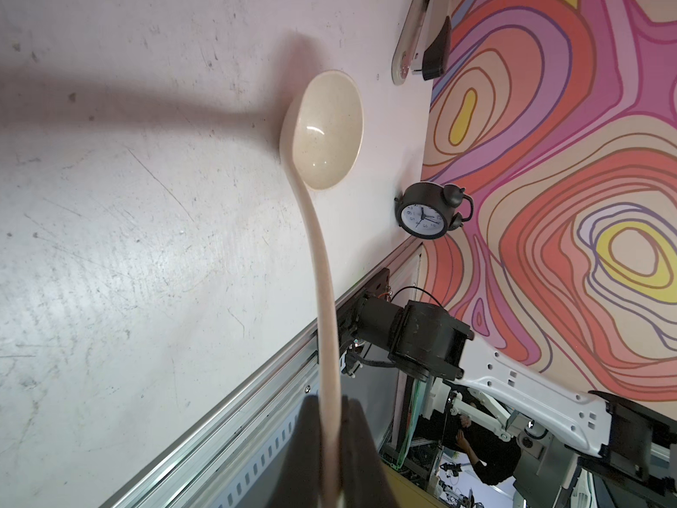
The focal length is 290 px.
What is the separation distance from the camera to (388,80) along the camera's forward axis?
372 millimetres

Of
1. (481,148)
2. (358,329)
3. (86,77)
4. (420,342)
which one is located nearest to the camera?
(86,77)

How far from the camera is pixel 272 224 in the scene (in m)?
0.26

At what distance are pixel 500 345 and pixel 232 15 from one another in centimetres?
71.7

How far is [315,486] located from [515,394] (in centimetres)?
37.6

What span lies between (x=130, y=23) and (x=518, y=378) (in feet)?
1.50

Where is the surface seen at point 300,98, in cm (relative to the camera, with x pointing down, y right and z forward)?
(-10.7, -2.8, 21.2)

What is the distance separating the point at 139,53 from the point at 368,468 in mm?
198

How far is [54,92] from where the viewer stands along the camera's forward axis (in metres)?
0.12

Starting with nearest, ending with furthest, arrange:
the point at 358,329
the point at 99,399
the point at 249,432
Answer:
the point at 99,399, the point at 249,432, the point at 358,329

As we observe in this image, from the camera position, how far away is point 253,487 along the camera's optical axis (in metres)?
0.32

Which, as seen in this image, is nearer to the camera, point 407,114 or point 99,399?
point 99,399

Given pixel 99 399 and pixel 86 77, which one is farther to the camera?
pixel 99 399

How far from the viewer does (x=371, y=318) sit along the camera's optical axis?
406 millimetres

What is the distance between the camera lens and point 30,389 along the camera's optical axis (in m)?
0.14

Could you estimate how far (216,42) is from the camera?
0.18m

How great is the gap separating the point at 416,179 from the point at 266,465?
18.44 inches

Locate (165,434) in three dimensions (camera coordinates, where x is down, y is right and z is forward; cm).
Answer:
(12.7, -13.1, 21.7)

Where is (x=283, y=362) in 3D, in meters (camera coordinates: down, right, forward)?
(0.111, -0.061, 0.318)

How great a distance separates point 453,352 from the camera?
0.35 metres

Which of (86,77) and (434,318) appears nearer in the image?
(86,77)

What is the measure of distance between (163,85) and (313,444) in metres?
0.18

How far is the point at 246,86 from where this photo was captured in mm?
205
